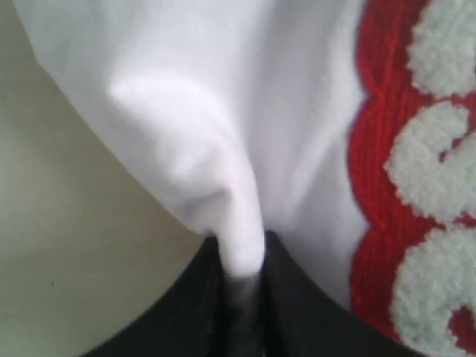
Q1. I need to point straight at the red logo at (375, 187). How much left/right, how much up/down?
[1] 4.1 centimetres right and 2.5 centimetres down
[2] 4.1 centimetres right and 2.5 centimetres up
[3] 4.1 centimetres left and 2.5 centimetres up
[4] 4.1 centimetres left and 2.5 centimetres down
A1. [2]

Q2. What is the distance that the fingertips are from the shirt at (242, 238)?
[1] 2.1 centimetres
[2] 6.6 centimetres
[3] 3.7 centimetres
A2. [1]

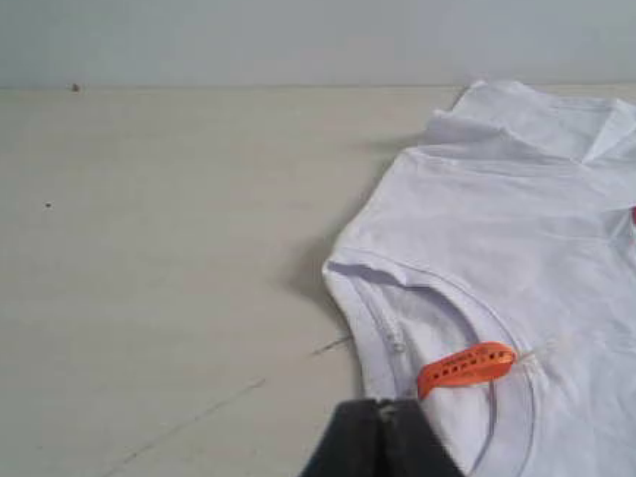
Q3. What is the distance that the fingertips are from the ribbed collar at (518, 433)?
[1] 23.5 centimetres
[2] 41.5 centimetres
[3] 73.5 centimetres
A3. [1]

